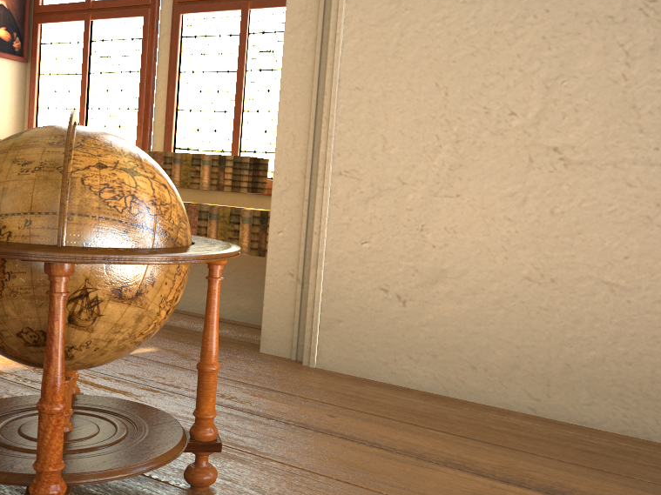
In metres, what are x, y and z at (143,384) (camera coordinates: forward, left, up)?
(4.49, 1.10, -0.81)

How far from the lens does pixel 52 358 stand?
230cm

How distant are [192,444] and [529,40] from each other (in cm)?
305

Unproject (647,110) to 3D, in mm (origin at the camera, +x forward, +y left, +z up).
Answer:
(4282, -1707, 738)

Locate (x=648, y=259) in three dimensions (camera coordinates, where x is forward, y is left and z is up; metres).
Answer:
(4.30, -1.72, -0.07)

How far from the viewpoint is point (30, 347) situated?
253 cm

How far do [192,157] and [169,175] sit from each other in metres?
0.28

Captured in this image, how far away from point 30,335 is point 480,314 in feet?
9.71

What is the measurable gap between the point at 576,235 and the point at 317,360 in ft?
6.25

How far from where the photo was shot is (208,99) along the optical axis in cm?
693

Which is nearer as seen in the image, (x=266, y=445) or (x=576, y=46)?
(x=266, y=445)

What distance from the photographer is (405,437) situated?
13.0 feet

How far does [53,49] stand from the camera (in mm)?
7897

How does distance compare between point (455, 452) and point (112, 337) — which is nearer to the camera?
point (112, 337)

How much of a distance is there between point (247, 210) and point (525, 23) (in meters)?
2.48

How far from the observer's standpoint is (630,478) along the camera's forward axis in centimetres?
366

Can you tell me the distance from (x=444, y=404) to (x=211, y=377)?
2083 mm

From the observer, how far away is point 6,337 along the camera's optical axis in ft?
8.22

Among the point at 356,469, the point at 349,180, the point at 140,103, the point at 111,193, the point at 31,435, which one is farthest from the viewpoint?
the point at 140,103

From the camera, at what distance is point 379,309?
5.08 metres

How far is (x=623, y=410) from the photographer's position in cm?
438

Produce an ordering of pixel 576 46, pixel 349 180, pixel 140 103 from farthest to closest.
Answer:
pixel 140 103 → pixel 349 180 → pixel 576 46

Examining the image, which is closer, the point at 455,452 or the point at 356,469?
the point at 356,469
